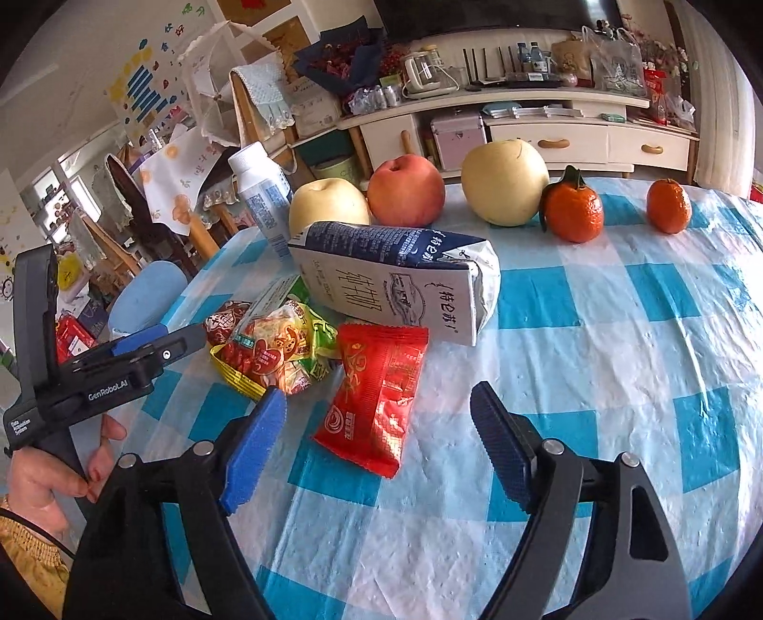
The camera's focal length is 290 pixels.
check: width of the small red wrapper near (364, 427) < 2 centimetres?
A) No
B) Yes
A)
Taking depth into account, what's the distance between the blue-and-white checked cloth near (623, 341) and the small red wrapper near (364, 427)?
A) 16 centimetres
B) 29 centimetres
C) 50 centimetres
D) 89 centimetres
A)
